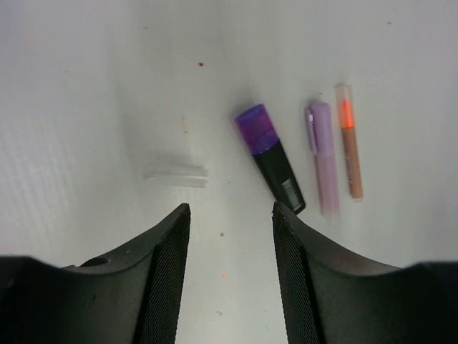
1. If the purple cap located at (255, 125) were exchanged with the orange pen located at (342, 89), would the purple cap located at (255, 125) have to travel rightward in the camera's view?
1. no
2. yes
2
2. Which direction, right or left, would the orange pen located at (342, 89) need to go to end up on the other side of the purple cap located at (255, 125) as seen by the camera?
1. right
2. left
2
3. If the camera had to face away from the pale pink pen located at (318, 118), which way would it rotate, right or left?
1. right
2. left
2
